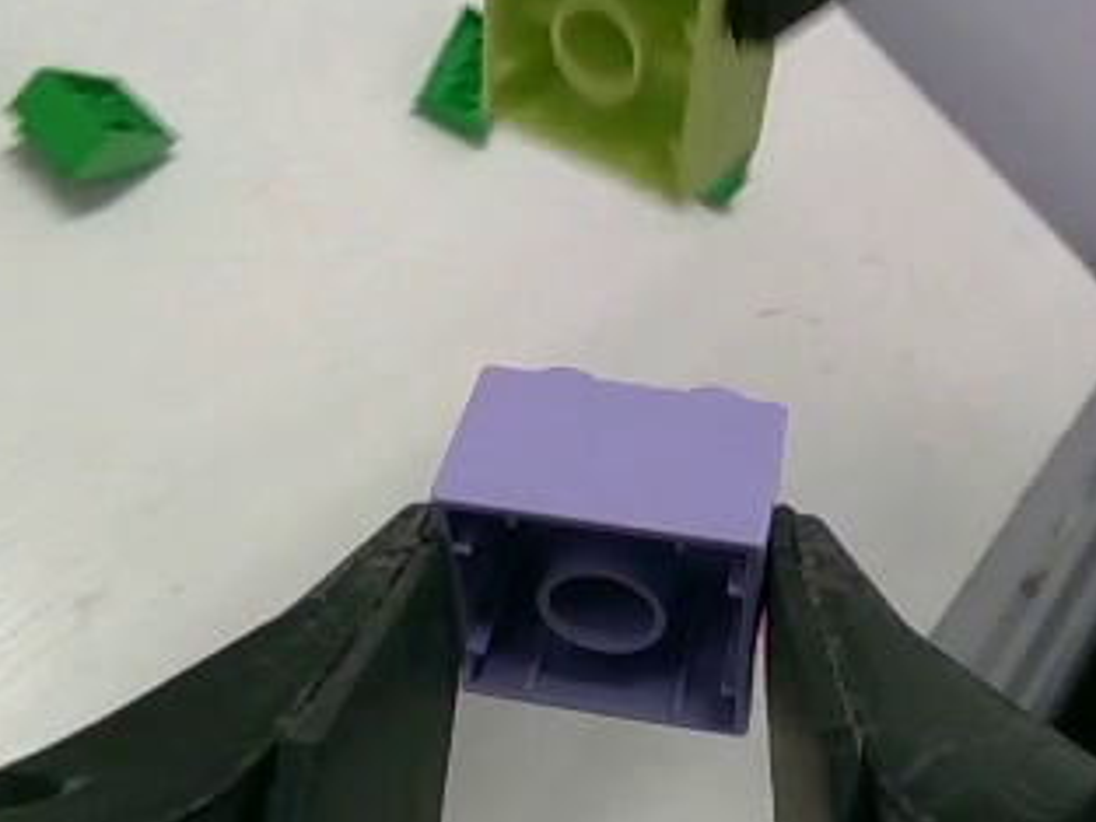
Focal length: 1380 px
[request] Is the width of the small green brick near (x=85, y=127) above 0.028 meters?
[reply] Yes.
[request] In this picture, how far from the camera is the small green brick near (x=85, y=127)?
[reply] Approximately 0.436 meters.
